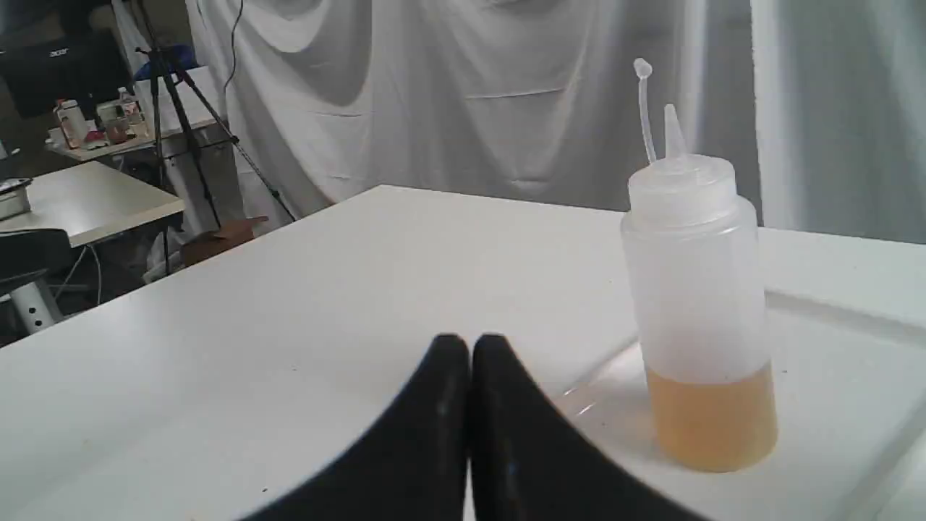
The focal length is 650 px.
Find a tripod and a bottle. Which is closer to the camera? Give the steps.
Tripod: at (194, 147), depth: about 274.3 cm
Bottle: at (698, 289), depth: about 34.3 cm
Depths: 34.3 < 274.3
Closer: bottle
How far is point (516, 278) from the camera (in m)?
0.697
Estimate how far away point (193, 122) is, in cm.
270.9
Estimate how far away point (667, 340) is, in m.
0.363
